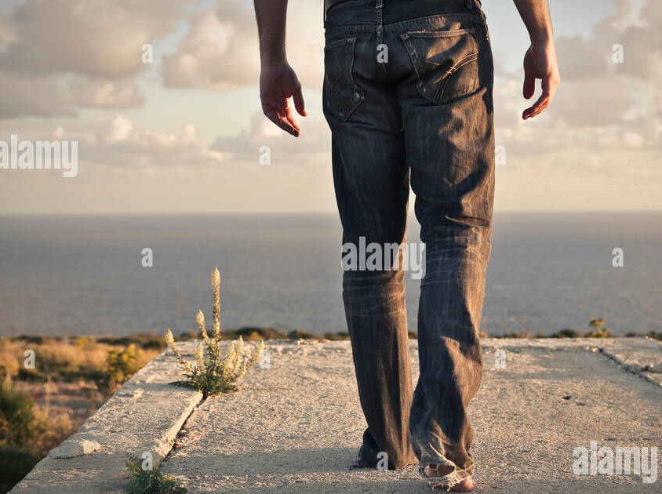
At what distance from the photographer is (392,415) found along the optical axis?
274 centimetres

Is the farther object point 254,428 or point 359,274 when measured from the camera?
point 254,428

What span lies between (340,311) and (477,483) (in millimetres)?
52667

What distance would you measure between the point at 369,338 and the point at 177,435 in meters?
1.09

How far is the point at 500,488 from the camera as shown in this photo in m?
2.53

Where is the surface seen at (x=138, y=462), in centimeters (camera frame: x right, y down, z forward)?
(-68, 77, 278)

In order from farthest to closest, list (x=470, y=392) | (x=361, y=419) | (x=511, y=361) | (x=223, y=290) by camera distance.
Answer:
1. (x=223, y=290)
2. (x=511, y=361)
3. (x=361, y=419)
4. (x=470, y=392)

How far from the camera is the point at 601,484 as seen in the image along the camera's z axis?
2.56 meters

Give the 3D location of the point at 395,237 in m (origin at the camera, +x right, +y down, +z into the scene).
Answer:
(0.23, -0.03, 2.70)

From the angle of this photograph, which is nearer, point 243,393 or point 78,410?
point 243,393

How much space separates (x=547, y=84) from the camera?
2.64 metres

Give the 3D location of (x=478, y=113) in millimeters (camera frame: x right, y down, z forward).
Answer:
(489, -440, 2567)

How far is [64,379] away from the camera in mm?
14022

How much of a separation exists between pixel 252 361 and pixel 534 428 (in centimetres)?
178

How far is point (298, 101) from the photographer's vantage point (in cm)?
299

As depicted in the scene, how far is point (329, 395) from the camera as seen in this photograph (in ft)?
13.2

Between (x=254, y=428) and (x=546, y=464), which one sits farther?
(x=254, y=428)

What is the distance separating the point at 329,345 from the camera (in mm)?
5372

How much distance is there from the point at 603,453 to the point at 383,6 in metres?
1.84

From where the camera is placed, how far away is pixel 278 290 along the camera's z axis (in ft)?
224

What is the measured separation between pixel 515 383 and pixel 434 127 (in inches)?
85.4

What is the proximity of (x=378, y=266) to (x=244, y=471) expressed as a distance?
887 millimetres

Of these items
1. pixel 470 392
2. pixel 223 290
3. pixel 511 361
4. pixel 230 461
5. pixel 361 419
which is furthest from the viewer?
pixel 223 290
